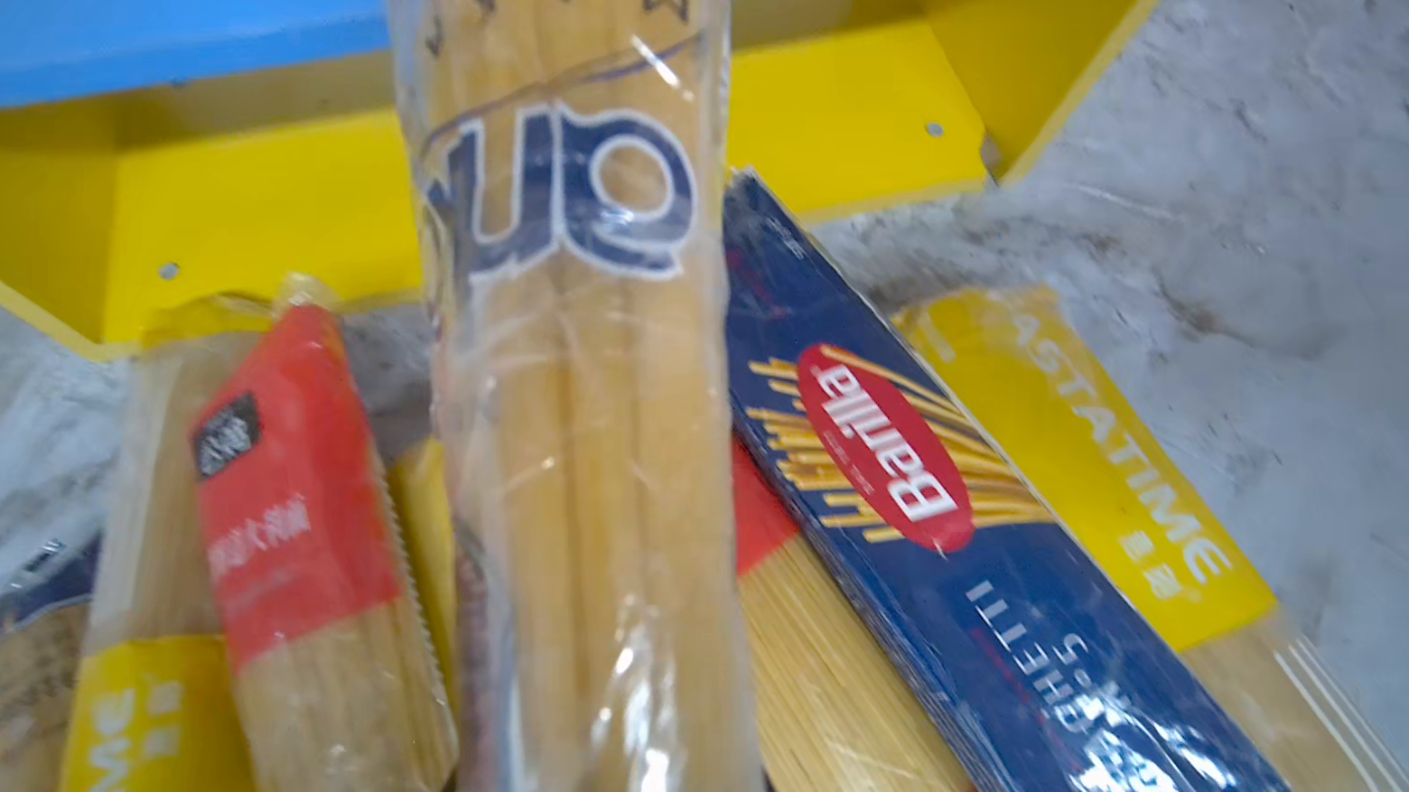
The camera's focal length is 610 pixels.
Question: Is the red label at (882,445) too wide to fit between the fingers when they open to 3 inches? True or false?
Answer: false

Question: Someone wants to drag the dark blue Barilla pack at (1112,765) to the red label. Do they drag it right or left in the picture?
Answer: left

Question: With the dark blue Barilla pack as the reference, is the red label down or up on screen?
Answer: up

